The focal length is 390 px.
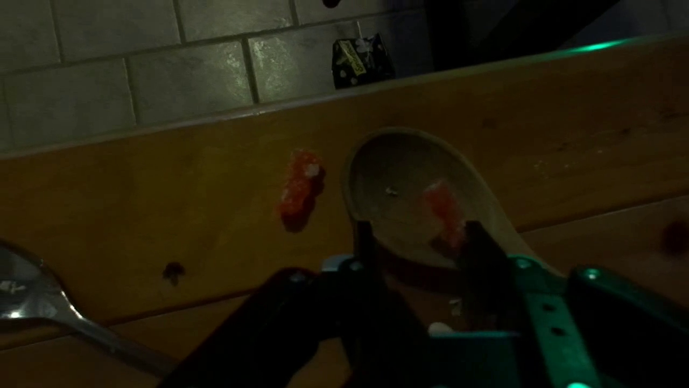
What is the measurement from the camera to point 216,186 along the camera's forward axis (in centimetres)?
18.3

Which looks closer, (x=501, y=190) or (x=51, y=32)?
(x=501, y=190)

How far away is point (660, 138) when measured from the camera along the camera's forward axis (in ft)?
0.66

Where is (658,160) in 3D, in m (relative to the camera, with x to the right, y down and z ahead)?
(0.157, -0.018, 0.200)

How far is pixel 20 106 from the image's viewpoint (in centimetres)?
105.3

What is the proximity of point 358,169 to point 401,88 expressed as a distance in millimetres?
48

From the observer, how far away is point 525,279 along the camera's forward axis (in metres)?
0.12

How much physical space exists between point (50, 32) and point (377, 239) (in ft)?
4.21

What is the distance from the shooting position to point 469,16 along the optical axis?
1103mm

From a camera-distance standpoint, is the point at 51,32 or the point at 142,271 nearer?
the point at 142,271

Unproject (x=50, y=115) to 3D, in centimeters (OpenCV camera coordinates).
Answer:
(-79.2, -21.9, 105.6)

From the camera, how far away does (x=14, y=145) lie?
3.439 ft

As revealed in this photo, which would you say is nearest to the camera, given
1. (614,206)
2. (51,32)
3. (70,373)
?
(70,373)

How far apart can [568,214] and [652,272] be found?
5.1cm

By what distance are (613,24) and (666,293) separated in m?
1.26

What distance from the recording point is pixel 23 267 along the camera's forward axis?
16.5cm

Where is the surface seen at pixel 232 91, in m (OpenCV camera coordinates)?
(-0.314, -0.291, 1.085)

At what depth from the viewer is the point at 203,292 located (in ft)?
0.59

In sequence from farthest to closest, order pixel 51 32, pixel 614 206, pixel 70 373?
pixel 51 32
pixel 614 206
pixel 70 373

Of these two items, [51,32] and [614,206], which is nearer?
[614,206]

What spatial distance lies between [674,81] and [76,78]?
4.154ft

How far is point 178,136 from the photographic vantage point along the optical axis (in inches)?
7.21

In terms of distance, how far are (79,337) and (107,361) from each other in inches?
0.65
